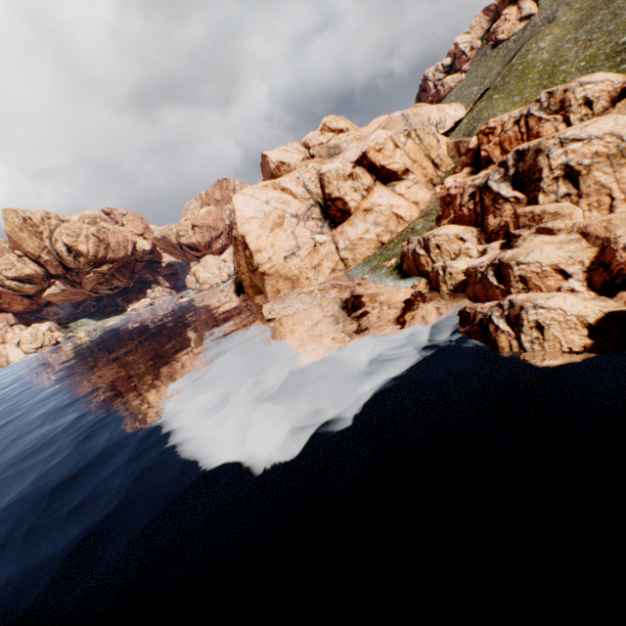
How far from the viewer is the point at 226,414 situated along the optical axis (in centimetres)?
2027

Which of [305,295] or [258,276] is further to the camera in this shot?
[258,276]

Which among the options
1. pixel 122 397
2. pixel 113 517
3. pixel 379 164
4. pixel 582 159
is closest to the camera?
pixel 113 517

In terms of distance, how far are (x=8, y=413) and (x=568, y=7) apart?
141 metres

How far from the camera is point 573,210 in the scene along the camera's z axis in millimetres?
22562

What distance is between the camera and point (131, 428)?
23.1 m

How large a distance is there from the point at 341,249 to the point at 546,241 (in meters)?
33.3

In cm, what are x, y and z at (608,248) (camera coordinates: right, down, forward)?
(1546, -335, 1636)

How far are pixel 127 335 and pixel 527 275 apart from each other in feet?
253

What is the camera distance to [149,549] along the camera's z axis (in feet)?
39.8

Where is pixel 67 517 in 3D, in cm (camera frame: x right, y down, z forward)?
(-1234, 1032, 1576)

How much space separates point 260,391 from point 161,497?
8.38 m

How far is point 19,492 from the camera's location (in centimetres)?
1988

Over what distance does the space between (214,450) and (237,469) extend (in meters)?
2.70

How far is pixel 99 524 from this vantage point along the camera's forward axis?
14.4 m

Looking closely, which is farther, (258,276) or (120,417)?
(258,276)

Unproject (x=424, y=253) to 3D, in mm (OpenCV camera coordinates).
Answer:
(11245, -5994, 31703)

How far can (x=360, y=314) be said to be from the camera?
2975 cm

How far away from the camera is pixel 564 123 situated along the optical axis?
1624 inches

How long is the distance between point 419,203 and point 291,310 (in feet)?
110

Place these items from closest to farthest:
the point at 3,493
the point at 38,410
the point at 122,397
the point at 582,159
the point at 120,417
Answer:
1. the point at 3,493
2. the point at 582,159
3. the point at 120,417
4. the point at 122,397
5. the point at 38,410

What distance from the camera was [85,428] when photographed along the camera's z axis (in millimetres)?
26203

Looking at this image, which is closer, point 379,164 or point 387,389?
point 387,389
